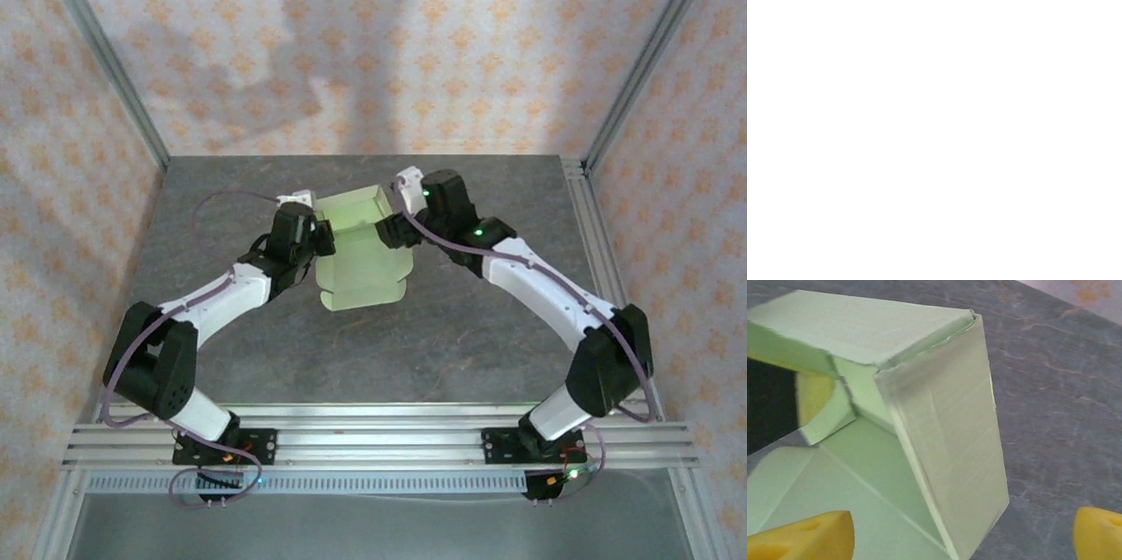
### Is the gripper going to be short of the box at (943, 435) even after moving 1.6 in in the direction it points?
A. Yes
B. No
B

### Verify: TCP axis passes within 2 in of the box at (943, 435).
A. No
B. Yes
B

